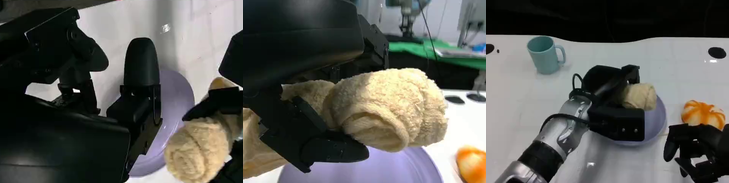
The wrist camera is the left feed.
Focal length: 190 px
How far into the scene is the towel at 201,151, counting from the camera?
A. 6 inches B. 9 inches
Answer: A
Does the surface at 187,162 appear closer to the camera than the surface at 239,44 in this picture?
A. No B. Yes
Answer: A
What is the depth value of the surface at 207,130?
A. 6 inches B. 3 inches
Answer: A
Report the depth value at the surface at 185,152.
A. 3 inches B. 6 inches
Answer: B
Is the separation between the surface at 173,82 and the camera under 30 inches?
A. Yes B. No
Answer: A
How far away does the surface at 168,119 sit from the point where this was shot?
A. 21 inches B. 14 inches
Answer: B
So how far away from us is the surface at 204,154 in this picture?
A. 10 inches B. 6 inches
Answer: B
